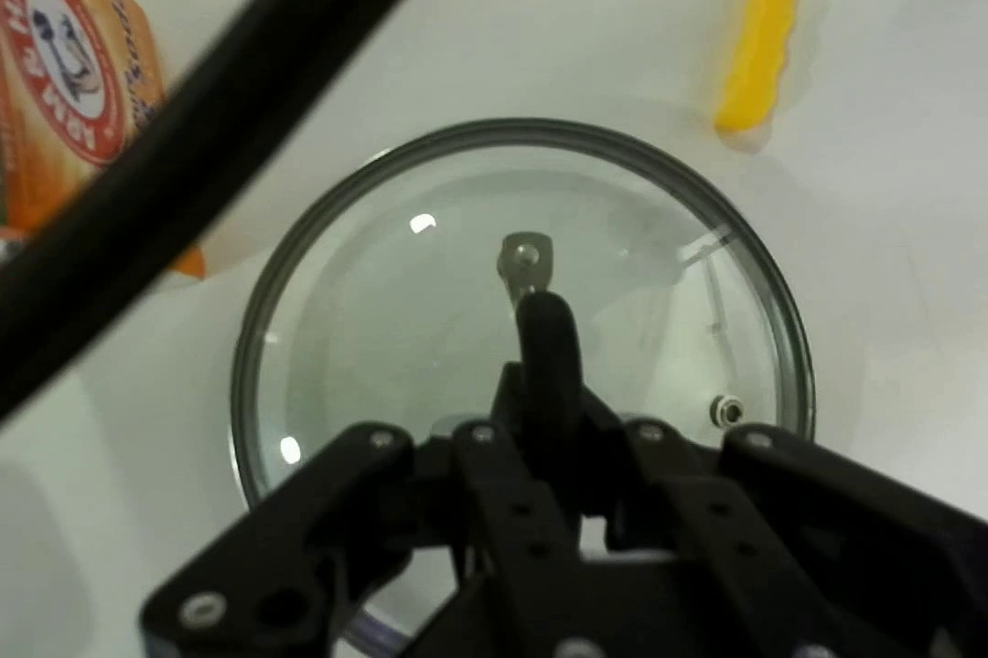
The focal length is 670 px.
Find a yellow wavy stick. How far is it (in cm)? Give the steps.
Location: (757, 60)
Endpoints: (734, 58), (780, 70)
Size in pixels = √((780 - 734)² + (70 - 58)²) = 48 px
True size ≈ 1.4 cm
Depth = focal length × true size / size in pixels = 670 × 1.4 / 48 = 19.5 cm
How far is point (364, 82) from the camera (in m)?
0.216
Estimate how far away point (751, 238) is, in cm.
20.3
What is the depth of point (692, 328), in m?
0.205
